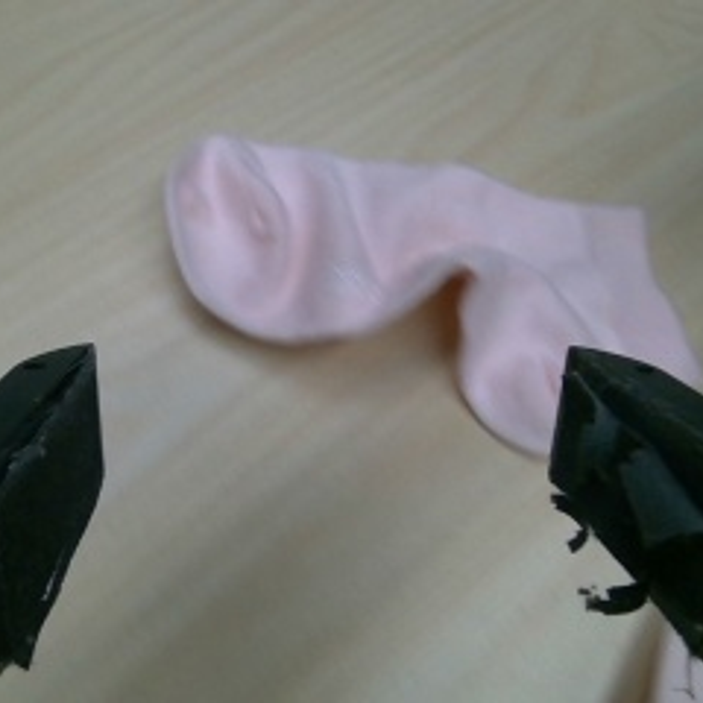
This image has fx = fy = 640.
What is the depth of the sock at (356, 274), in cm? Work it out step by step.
Real size ≈ 17.4 cm
Endpoints: (171, 228), (691, 358)
Size in the image = √((691 - 171)² + (358 - 228)²) = 536 px
Depth = focal length · real size / size in the image = 640 · 17.4 / 536 = 20.8 cm
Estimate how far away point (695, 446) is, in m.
0.073
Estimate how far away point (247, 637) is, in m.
0.160
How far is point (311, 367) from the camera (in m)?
0.192
